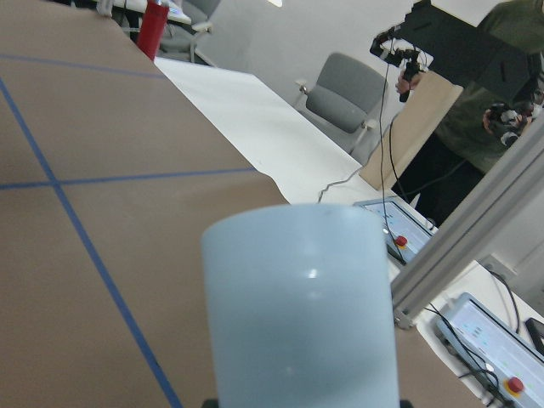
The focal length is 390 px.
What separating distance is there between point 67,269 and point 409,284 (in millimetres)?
473

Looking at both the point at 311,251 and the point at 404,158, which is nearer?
the point at 311,251

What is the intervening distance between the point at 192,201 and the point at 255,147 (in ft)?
1.818

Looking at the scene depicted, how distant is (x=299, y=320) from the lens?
12.2 cm

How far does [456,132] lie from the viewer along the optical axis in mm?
1429

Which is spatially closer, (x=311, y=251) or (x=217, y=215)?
(x=311, y=251)

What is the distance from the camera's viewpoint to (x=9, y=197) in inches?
19.63

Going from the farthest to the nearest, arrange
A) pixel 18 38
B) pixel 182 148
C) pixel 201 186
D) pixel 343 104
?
pixel 343 104, pixel 18 38, pixel 182 148, pixel 201 186

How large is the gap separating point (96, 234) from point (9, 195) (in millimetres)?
117

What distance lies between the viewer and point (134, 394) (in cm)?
37.7

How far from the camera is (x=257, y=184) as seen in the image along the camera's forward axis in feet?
2.595

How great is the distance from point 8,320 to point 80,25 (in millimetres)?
944

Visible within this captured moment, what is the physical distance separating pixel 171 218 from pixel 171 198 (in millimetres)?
51

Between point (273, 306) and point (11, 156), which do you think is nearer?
point (273, 306)

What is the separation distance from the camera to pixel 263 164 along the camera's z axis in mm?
1116

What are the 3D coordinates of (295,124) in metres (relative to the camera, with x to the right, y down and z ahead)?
(0.085, -0.297, 1.491)

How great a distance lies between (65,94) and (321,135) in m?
0.962

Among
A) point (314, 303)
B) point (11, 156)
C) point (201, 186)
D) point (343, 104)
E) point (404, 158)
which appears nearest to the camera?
point (314, 303)

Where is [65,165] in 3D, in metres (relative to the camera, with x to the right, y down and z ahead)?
(-0.312, -0.056, 0.592)

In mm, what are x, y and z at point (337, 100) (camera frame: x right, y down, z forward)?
(427, -680, 2620)

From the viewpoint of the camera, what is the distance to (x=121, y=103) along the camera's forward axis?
81.5 centimetres

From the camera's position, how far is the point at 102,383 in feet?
1.223

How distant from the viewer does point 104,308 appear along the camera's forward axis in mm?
435
